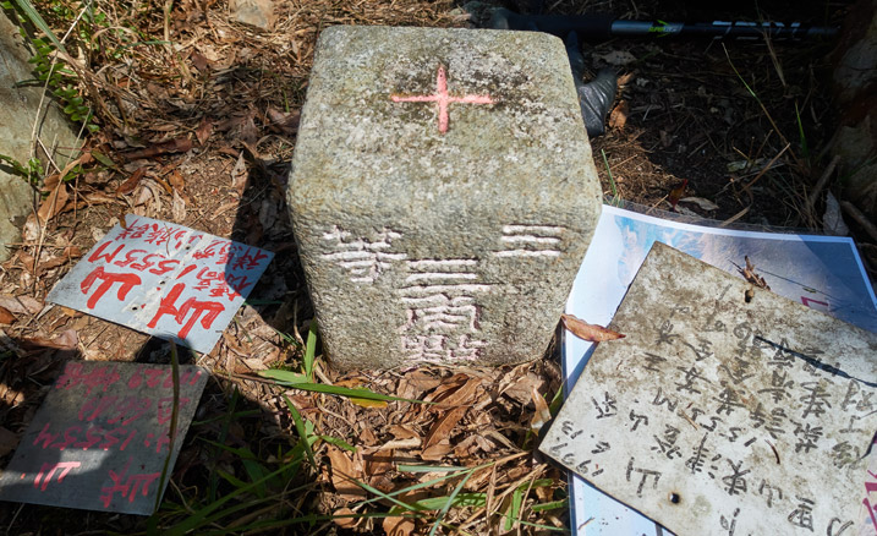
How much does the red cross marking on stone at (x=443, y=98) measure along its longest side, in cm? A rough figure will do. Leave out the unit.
6

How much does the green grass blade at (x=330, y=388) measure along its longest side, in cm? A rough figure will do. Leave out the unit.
11

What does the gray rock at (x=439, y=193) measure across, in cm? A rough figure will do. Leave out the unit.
16

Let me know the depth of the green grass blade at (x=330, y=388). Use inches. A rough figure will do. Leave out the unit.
15

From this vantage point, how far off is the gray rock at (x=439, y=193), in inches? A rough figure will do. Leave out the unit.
12

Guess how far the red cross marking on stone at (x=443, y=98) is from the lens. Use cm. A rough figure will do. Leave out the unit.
33

